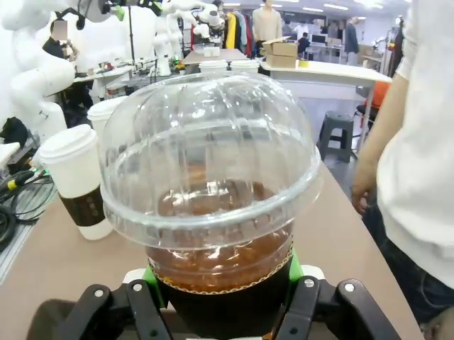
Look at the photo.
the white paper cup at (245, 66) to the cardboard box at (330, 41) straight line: 610 centimeters
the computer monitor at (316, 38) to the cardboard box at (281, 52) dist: 487 centimeters
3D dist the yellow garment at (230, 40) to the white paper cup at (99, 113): 386 centimeters
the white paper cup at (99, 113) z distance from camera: 39 centimeters
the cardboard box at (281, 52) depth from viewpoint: 164 centimeters
